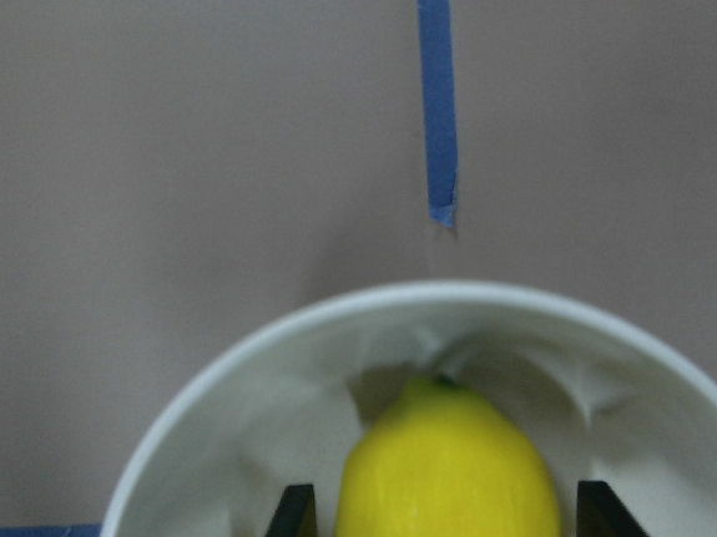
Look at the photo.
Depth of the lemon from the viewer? ~133 mm
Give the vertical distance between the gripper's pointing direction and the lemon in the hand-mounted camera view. 17 mm up
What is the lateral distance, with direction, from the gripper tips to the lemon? 2 mm to the left
